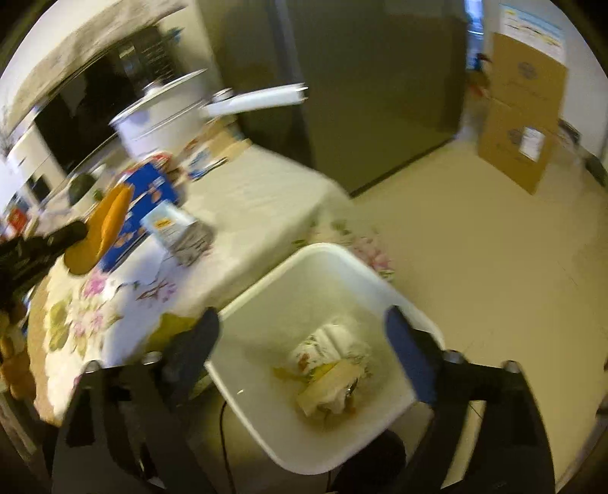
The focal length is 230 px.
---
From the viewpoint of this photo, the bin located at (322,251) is 31 cm away.
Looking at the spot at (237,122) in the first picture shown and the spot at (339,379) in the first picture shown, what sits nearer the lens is the spot at (339,379) in the first picture shown.
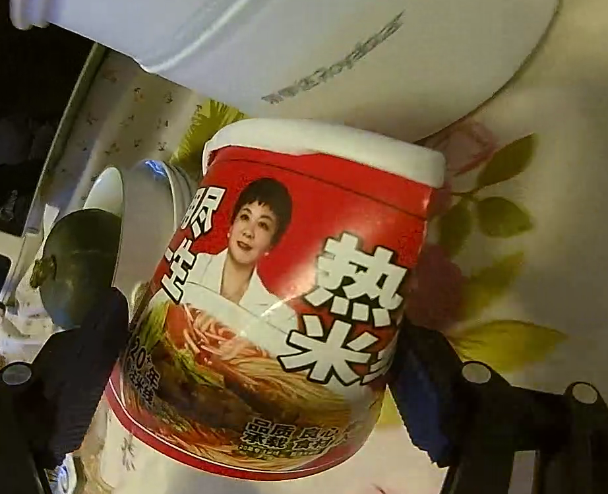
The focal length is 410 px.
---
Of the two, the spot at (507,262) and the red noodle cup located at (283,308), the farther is the spot at (507,262).
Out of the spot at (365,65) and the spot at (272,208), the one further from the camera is the spot at (365,65).
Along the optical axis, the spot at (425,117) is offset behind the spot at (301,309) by 7 cm.
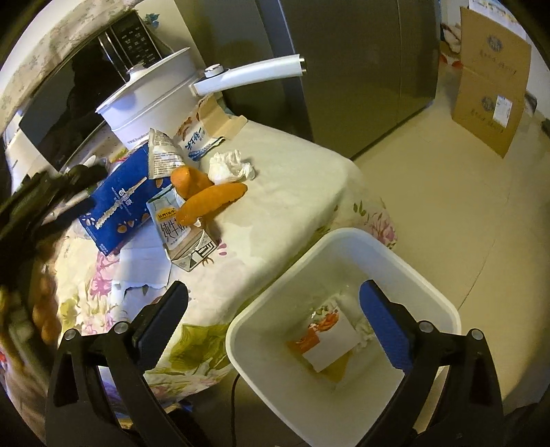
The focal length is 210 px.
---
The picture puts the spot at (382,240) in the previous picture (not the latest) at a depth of 8 cm.
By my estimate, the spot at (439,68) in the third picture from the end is 50 cm from the camera.
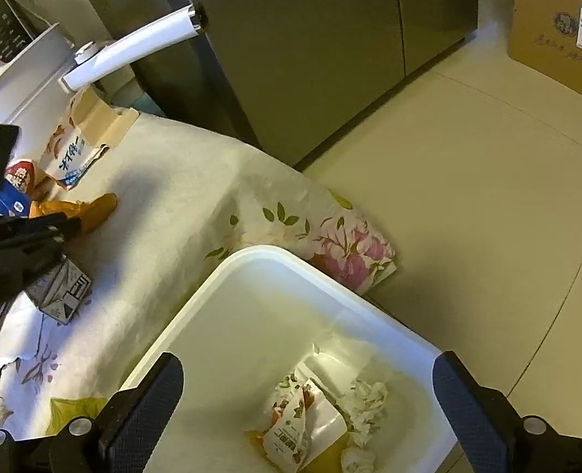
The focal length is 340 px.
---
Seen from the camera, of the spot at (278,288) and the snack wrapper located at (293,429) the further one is the snack wrapper located at (293,429).
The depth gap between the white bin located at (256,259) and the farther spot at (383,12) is 26 cm.
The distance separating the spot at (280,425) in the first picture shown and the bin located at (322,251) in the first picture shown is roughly 25 cm.
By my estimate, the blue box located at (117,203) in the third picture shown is 25 cm from the camera.
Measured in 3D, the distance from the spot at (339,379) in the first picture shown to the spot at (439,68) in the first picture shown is 93 cm.
